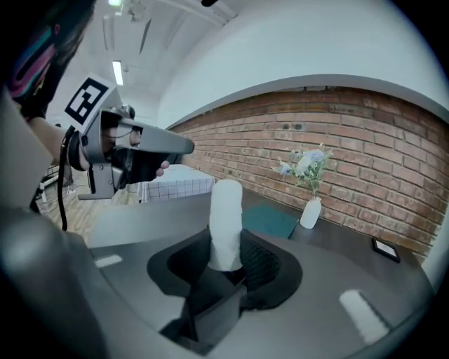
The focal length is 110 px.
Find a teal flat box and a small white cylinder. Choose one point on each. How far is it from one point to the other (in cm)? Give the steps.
Teal flat box: pixel (270, 219), depth ≈ 27.0 cm
Small white cylinder: pixel (226, 214), depth ≈ 10.0 cm
Difference across the image ≈ 14.9 cm
Depth difference = 27.0 - 10.0 = 17.0 cm
Distance = sqrt(difference across the image^2 + depth difference^2) = sqrt(14.9^2 + 17.0^2) = 22.6 cm
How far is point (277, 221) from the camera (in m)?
0.262
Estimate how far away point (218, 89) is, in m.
0.697
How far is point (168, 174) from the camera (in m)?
0.864
